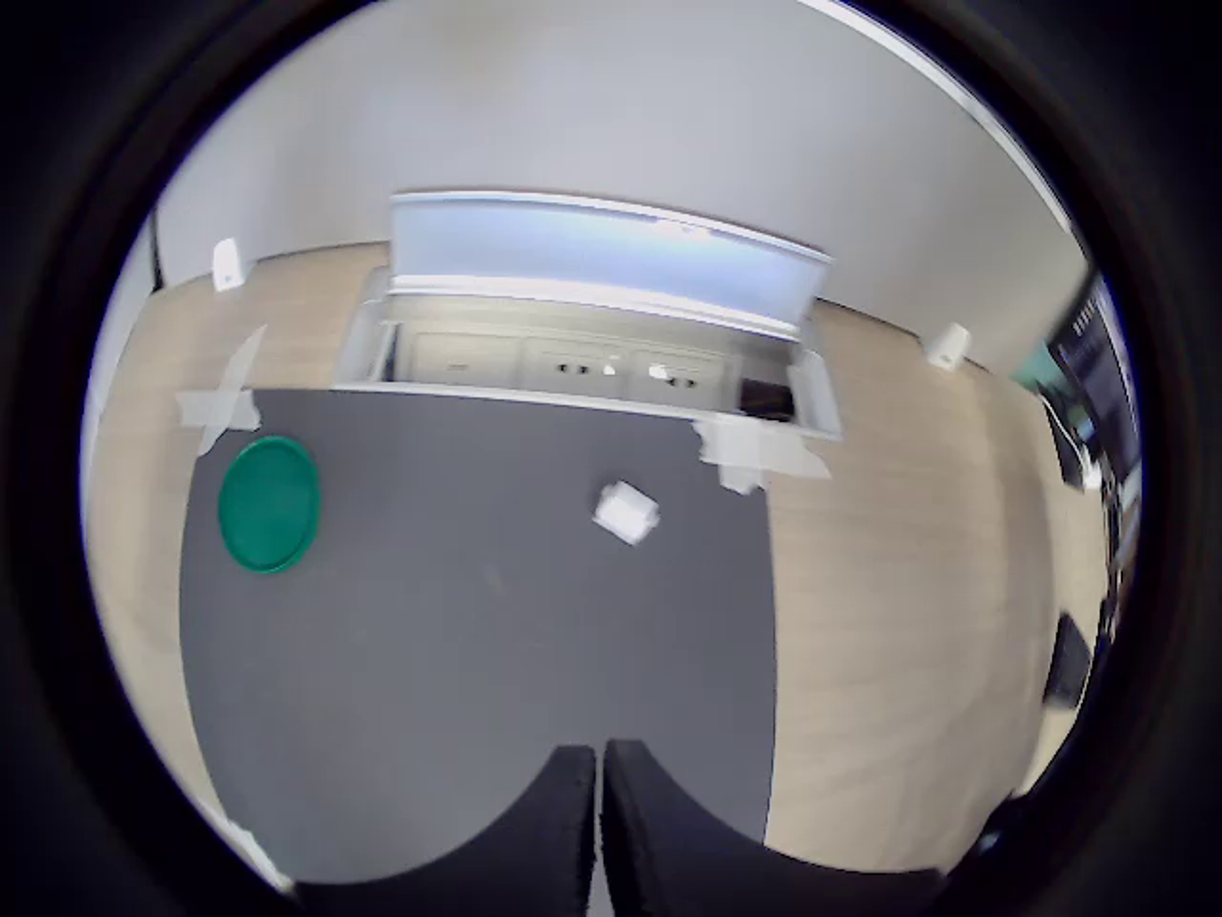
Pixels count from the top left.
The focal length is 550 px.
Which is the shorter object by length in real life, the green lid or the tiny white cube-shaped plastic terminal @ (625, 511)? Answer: the tiny white cube-shaped plastic terminal
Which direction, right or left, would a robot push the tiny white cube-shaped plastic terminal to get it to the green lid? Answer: left
